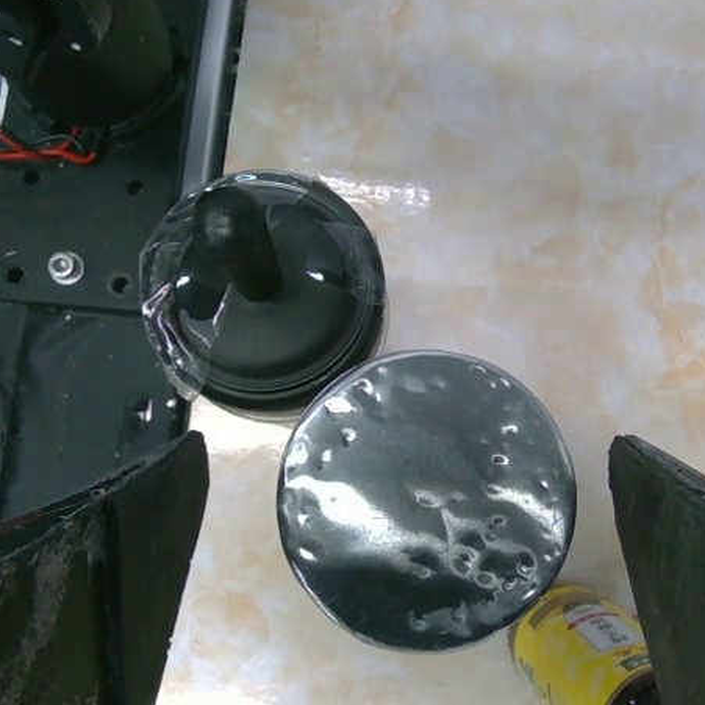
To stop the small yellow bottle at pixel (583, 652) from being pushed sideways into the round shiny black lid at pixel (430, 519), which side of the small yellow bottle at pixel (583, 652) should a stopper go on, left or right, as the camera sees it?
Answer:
Left
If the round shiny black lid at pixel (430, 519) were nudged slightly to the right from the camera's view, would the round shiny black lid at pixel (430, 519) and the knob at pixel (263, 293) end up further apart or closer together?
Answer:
Further apart
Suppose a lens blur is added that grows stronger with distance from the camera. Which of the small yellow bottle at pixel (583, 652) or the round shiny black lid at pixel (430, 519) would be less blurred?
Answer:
The round shiny black lid
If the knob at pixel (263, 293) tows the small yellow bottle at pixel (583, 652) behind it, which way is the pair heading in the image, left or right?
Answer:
Left
